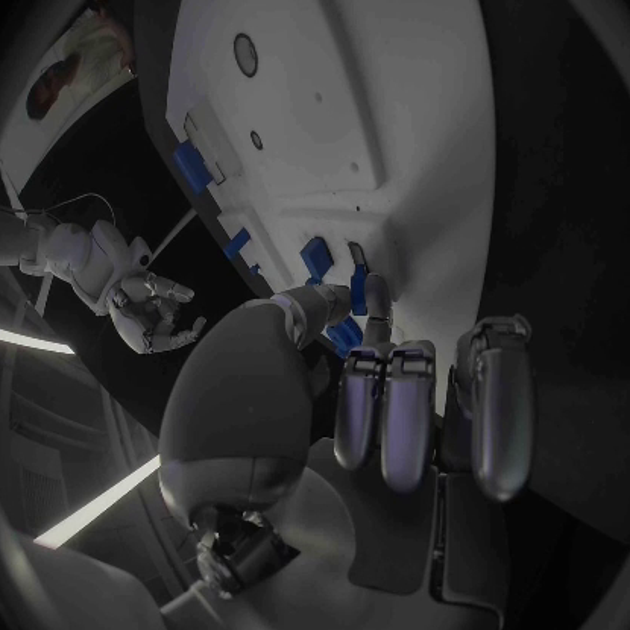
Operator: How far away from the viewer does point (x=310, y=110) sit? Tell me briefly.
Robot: From the lens, point (x=310, y=110) is about 82 mm away.
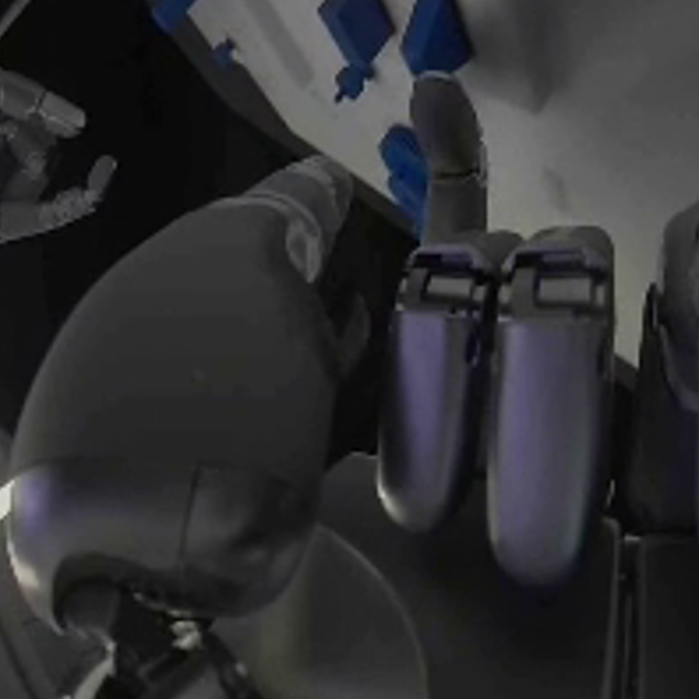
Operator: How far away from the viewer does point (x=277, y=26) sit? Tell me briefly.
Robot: From the lens, point (x=277, y=26) is about 239 mm away.
